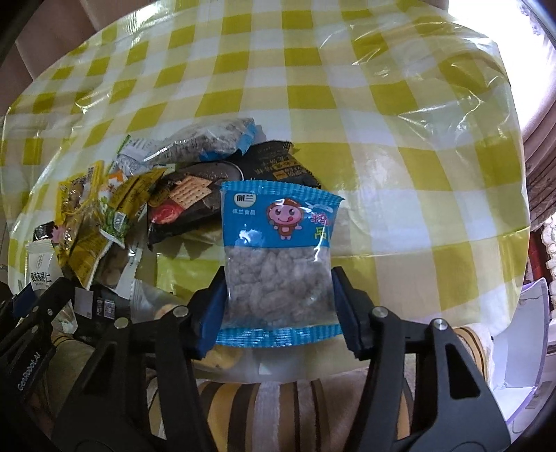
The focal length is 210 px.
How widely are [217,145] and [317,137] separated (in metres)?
0.100

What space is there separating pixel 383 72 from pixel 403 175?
0.564 feet

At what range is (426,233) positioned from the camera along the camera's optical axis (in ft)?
0.485

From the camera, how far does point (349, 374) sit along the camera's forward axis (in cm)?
9.2

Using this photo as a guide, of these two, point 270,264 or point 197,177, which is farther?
point 197,177

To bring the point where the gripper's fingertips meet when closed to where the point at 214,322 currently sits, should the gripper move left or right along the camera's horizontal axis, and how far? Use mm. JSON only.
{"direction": "left", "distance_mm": 29}

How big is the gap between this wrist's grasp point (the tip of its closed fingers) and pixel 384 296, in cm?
7.4

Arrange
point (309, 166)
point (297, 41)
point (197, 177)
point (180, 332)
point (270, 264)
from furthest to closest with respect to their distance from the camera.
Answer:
point (297, 41)
point (309, 166)
point (197, 177)
point (270, 264)
point (180, 332)

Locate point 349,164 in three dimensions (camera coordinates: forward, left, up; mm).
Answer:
(178, -62, 49)

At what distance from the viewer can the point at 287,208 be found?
115mm

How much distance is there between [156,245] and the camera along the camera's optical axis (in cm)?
14.7

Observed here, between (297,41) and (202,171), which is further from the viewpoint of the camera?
(297,41)

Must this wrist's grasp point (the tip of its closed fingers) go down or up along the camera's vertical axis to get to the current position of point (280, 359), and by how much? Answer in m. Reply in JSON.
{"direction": "down", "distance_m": 0.053}

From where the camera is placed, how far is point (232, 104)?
0.222 metres

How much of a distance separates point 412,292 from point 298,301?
0.093 meters

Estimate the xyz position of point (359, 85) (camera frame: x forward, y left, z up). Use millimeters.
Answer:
(230, -106, 179)

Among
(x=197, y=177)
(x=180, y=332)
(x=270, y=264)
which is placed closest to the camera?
(x=180, y=332)

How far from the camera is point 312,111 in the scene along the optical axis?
0.212 m

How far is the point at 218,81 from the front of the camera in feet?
0.816

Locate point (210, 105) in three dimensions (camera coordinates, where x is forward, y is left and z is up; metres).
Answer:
(0.224, 0.085, 0.139)

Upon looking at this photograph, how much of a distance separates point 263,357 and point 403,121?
0.274m

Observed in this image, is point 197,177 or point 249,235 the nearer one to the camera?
point 249,235

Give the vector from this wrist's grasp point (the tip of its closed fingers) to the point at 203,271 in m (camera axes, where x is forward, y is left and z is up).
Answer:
(0.011, 0.055, 0.000)

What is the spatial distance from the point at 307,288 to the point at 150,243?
0.100 m

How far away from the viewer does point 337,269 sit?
108mm

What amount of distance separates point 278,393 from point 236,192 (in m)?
0.113

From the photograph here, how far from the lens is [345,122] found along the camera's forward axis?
20.4 centimetres
